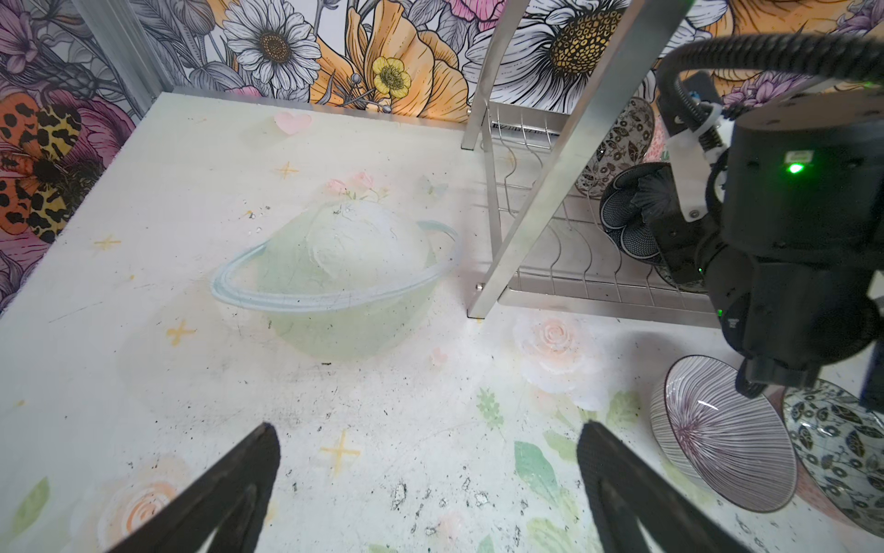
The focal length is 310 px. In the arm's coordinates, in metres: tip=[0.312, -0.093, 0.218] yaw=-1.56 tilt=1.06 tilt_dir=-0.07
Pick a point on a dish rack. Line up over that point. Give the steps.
Dish rack: at (560, 267)
Spot straight below the gripper: (394, 472)
Error right in the picture ≈ 0.199 m
Error up in the picture ≈ 0.207 m
Picture right, in the arm's axes = (cos(yaw), sin(yaw)) = (cos(-1.56), sin(-1.56)) = (0.011, -1.000)
Picture up, in the arm's axes = (-sin(yaw), cos(yaw)) = (1.000, 0.011)
Move = error right × picture right + error up × picture up = 0.199 × (0.011, -1.000) + 0.207 × (1.000, 0.011) = (0.209, -0.197) m
Goal = tip + move = (0.312, -0.093) + (0.209, -0.197) = (0.521, -0.290) m
Distance to move = √(0.209² + (-0.197)²) = 0.287 m
Lined up already (within 0.02 m)? 0.287 ≥ 0.02, so no
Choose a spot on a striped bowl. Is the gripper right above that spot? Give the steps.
Striped bowl: at (719, 432)
Spot straight below the gripper: (394, 472)
Error right in the picture ≈ 0.311 m
Error up in the picture ≈ 0.028 m
Picture right, in the arm's axes = (cos(yaw), sin(yaw)) = (cos(-1.56), sin(-1.56)) = (0.011, -1.000)
Picture up, in the arm's axes = (-sin(yaw), cos(yaw)) = (1.000, 0.011)
Move = error right × picture right + error up × picture up = 0.311 × (0.011, -1.000) + 0.028 × (1.000, 0.011) = (0.031, -0.311) m
Goal = tip + move = (0.312, -0.093) + (0.031, -0.311) = (0.343, -0.404) m
Distance to move = √(0.031² + (-0.311)²) = 0.313 m
Lined up (within 0.02 m)? 0.313 ≥ 0.02, so no
